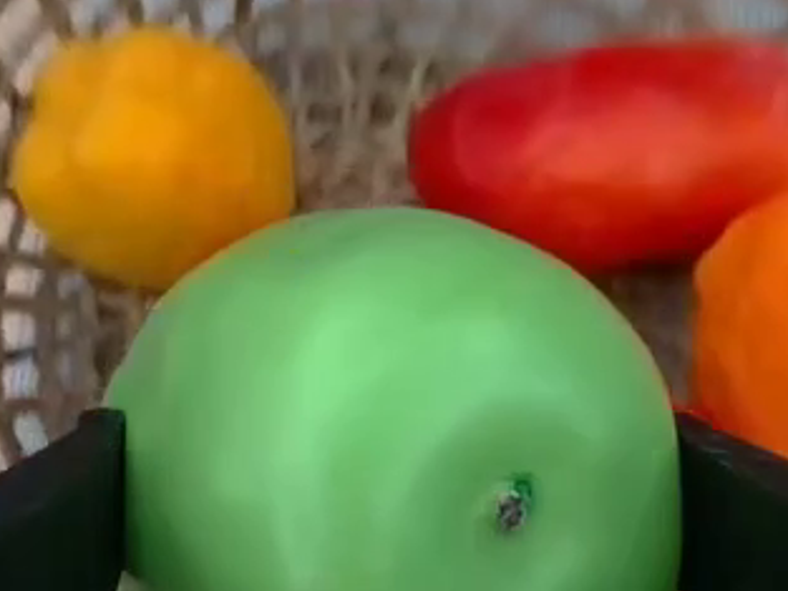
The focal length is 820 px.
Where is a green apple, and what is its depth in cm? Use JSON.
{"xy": [388, 391], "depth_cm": 8.3}
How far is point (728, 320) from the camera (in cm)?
17.2
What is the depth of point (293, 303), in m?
0.090
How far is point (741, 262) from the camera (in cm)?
17.2
